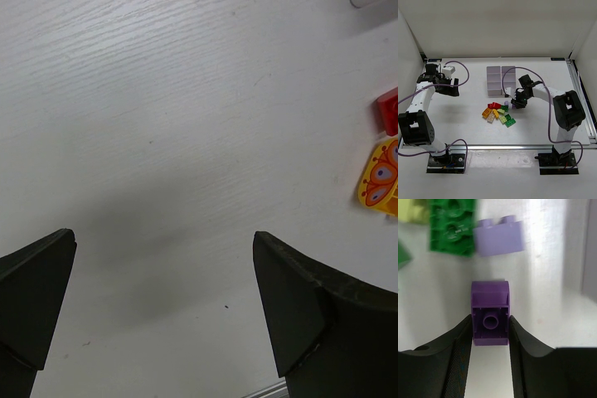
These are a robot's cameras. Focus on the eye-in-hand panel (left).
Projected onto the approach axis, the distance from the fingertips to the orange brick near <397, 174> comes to 10.1 centimetres.
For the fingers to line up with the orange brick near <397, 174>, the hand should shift 18.5 centimetres to the right.
